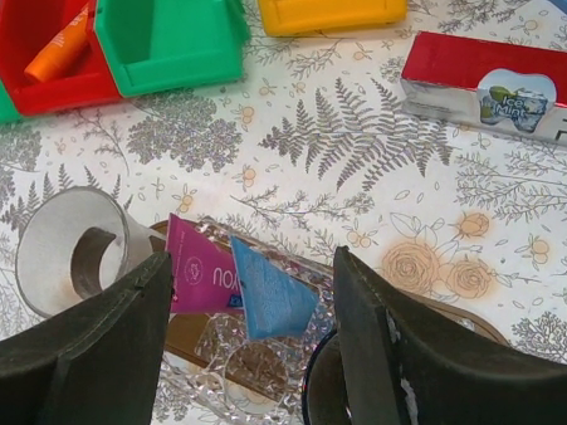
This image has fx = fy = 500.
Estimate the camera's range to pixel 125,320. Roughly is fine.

Roughly 9 cm from the viewpoint.

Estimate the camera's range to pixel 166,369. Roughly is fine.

Roughly 40 cm from the viewpoint.

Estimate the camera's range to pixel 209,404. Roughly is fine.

Roughly 38 cm from the viewpoint.

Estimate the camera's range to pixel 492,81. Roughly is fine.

Roughly 34 cm from the viewpoint.

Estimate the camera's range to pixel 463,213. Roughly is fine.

Roughly 37 cm from the viewpoint.

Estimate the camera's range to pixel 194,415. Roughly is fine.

Roughly 38 cm from the viewpoint.

